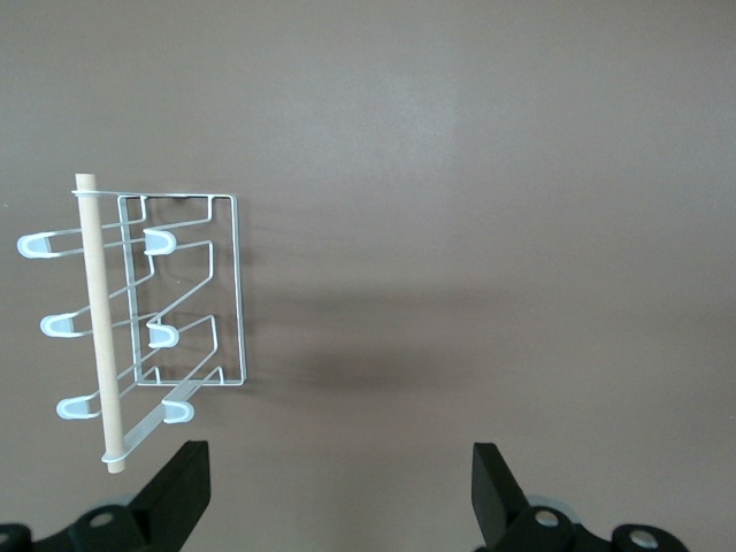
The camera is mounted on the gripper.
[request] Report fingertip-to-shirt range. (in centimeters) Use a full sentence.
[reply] I can't find the shirt in this picture.
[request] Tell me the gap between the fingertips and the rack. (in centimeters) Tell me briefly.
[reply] Distance from the fingertips to the rack: 27.0 cm.
